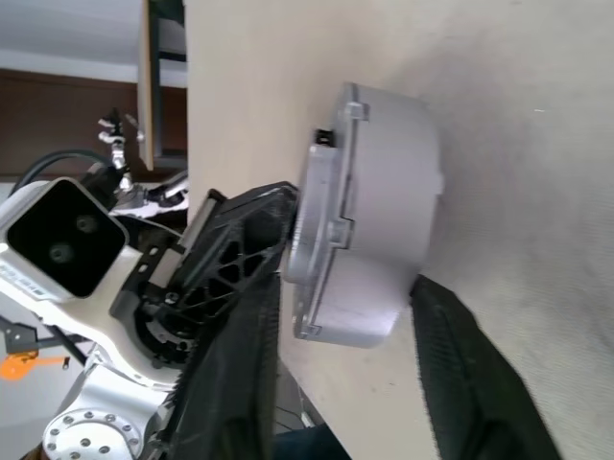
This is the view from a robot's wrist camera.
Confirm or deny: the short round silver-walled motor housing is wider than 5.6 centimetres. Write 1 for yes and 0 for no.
0
